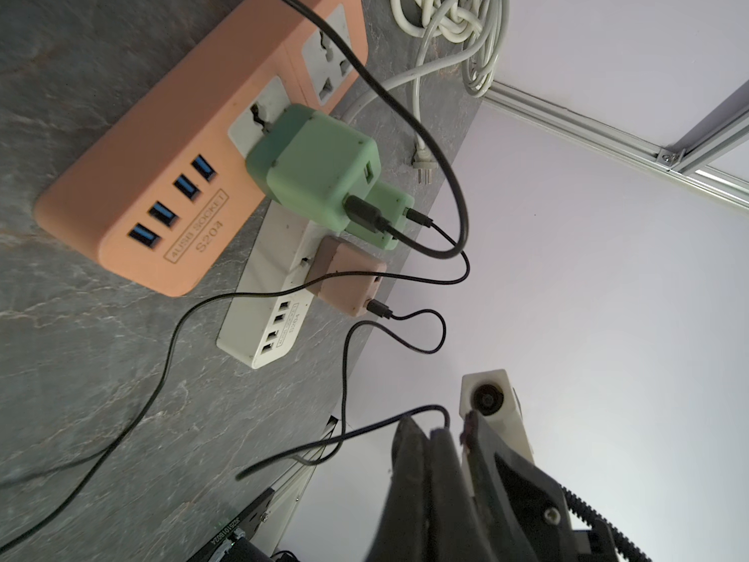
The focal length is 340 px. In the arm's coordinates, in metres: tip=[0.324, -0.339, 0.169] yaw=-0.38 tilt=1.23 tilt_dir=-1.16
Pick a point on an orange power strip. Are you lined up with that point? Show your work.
Orange power strip: pixel (157, 198)
Where the gripper would land if lowered vertically: (104, 262)
Gap right in the picture ≈ 0.026 m
Gap up in the picture ≈ 0.002 m
Picture right, in the arm's axes = (cos(yaw), sin(yaw)) = (cos(-0.38), sin(-0.38)) = (0.929, -0.371)
Picture up, in the arm's axes = (-sin(yaw), cos(yaw)) = (0.371, 0.929)
Move = gap right × picture right + gap up × picture up = 0.026 × (0.929, -0.371) + 0.002 × (0.371, 0.929) = (0.025, -0.008) m
Goal = tip + move = (0.324, -0.339) + (0.025, -0.008) = (0.349, -0.347) m
Length of the move = √(0.025² + (-0.008)²) = 0.026 m
Lined up (within 0.02 m)? 0.026 ≥ 0.02, so no
